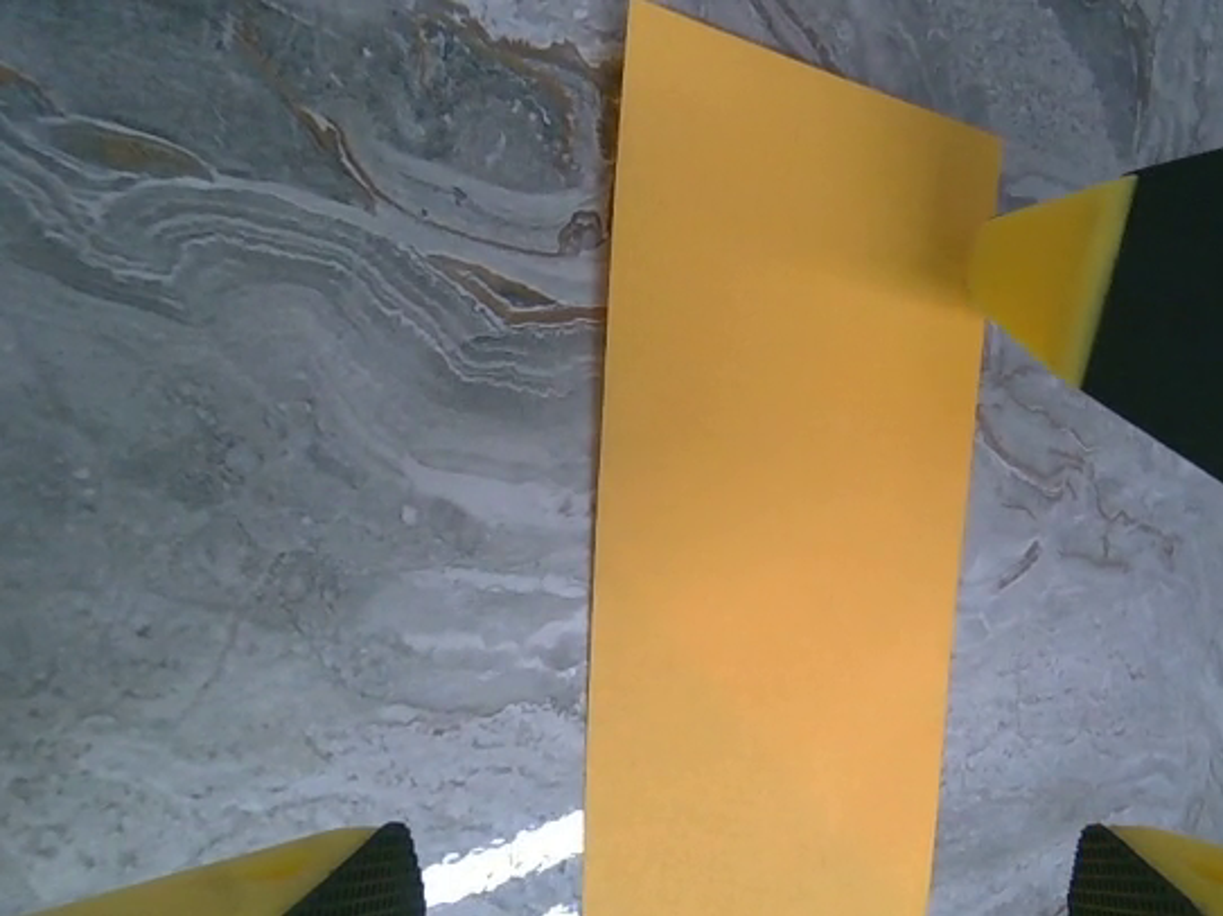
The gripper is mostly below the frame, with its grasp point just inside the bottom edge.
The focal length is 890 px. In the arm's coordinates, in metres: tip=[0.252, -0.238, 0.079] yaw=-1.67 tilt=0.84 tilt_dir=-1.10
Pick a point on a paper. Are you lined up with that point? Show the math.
Paper: pixel (795, 339)
Where the gripper would land, going straight down: (460, 751)
Offset right in the image ≈ 0.073 m
Offset up in the image ≈ 0.075 m
Image right, in the arm's axes = (cos(yaw), sin(yaw)) = (cos(-1.67), sin(-1.67)) = (-0.099, -0.995)
Image up, in the arm's axes = (-sin(yaw), cos(yaw)) = (0.995, -0.099)
Move = offset right * image right + offset up * image up = 0.073 * (-0.099, -0.995) + 0.075 * (0.995, -0.099) = (0.067, -0.080) m
Target = tip + move = (0.252, -0.238) + (0.067, -0.080) = (0.319, -0.318) m
Length of the move = sqrt(0.067^2 + (-0.080)^2) = 0.104 m
Lined up (within 0.02 m)? 0.104 >= 0.02, so no
